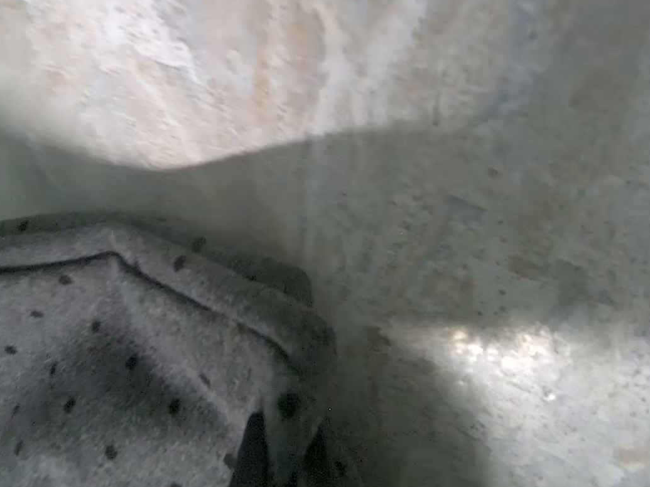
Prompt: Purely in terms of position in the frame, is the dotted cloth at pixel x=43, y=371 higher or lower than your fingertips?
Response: In the frame, the dotted cloth at pixel x=43, y=371 appears higher than the fingertips.

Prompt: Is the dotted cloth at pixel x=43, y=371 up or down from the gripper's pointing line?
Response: Move down.

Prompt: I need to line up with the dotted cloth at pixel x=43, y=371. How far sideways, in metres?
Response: 0.084 metres left, approximately.

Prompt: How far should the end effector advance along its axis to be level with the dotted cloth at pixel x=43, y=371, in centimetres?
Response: Approx. 4.7 centimetres.

